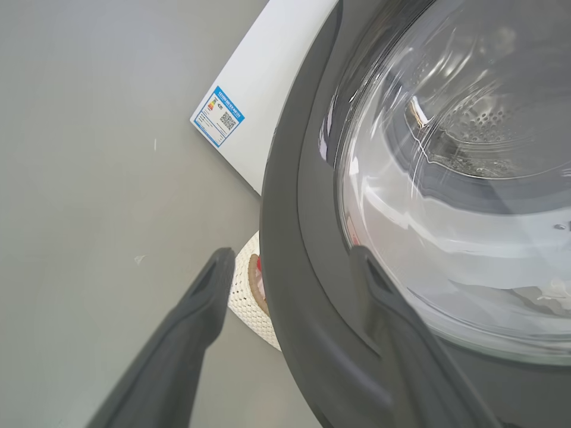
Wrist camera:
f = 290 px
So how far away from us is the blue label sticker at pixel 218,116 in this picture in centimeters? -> 55.8 cm
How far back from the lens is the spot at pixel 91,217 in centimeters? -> 45.9 cm
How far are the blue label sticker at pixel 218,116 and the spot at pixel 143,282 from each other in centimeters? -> 32.8 cm
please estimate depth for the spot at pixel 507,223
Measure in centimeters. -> 45.2 cm
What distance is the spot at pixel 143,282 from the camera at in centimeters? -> 47.0 cm
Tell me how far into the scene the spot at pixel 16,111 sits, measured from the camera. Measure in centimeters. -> 44.4 cm
